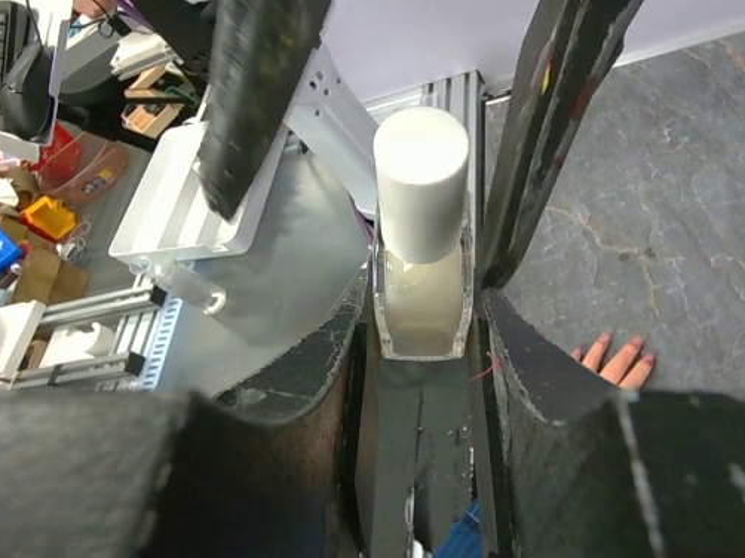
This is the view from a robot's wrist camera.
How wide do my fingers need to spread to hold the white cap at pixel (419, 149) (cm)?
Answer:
About 1.4 cm
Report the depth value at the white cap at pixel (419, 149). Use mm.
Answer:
About 92 mm
